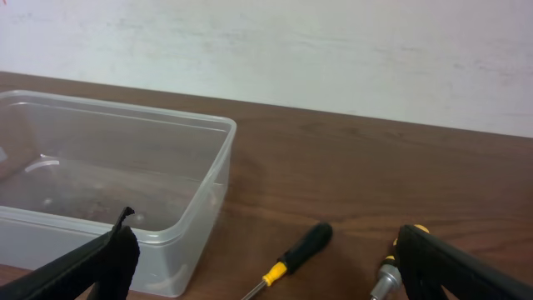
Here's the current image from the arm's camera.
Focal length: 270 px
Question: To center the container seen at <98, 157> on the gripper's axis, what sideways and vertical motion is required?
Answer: 0.229 m to the left, then 0.092 m down

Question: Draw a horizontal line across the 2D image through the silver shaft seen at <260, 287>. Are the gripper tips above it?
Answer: yes

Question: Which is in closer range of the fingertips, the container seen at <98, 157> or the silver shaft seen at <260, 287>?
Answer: silver shaft

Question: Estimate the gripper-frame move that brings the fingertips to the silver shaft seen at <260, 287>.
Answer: 0.004 m to the left, then 0.150 m down, then 0.103 m forward

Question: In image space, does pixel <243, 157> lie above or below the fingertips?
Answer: above

